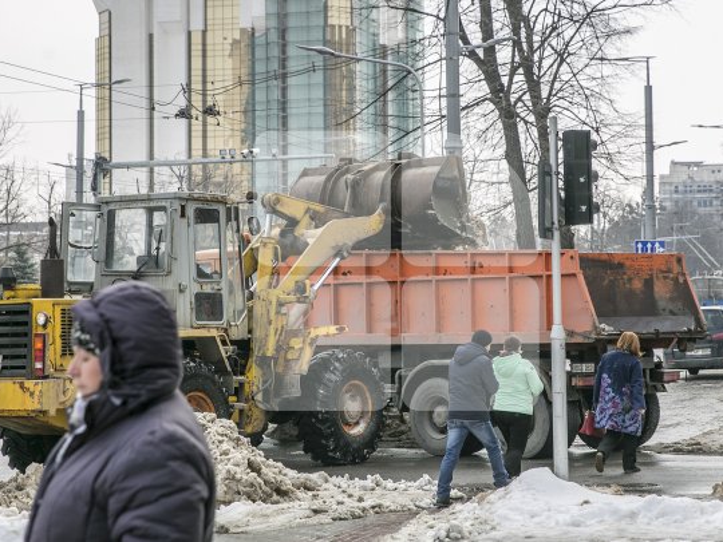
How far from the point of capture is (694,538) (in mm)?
9716

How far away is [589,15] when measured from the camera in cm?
2433

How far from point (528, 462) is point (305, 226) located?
13.6 feet

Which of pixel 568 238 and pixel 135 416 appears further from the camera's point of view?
pixel 568 238

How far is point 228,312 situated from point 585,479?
441cm

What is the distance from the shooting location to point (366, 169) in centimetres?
1850

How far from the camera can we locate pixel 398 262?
16.9m

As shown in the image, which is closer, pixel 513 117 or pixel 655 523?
pixel 655 523

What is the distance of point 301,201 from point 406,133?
7521 mm

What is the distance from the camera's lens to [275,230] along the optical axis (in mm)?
17534

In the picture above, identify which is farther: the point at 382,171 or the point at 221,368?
the point at 382,171

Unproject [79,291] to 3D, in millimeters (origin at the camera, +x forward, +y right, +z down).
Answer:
(15421, -3149, 224)

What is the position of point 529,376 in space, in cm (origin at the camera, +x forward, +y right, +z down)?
(1340, 165, 104)

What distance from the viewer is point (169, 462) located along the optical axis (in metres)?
3.23

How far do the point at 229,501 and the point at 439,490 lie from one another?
1.85 m

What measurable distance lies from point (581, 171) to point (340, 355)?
4.06 meters

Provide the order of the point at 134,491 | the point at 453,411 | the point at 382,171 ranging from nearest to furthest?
1. the point at 134,491
2. the point at 453,411
3. the point at 382,171

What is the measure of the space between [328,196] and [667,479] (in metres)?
6.56

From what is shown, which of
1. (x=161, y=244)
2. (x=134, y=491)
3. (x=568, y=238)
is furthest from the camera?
(x=568, y=238)

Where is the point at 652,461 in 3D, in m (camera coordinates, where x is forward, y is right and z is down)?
(16.17, 3.45, 2.25)

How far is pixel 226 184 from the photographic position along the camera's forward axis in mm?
68254

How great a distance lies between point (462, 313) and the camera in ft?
54.0

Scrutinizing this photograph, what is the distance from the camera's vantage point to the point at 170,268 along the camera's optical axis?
15.0m
